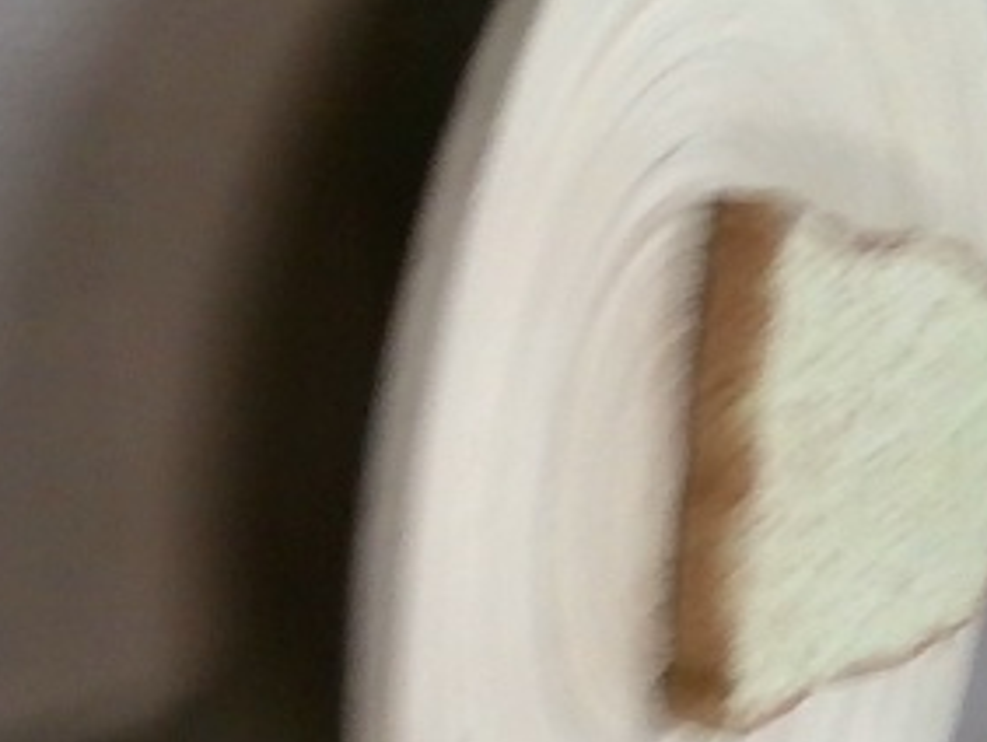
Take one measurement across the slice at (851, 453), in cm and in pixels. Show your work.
True size ≈ 10.7 cm
Endpoints: (826, 685), (876, 236)
Apparent size = sqrt((876 - 826)^2 + (685 - 236)^2) = 452 px
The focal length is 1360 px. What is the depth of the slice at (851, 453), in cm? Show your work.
Depth = focal length * true size / apparent size = 1360 * 10.7 / 452 = 32.2 cm
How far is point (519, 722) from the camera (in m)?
0.24
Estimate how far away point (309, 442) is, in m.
0.21
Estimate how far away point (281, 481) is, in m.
0.21
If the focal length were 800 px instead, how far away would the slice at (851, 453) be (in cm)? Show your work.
Depth = focal length * true size / apparent size = 800 * 10.7 / 452 = 18.9 cm
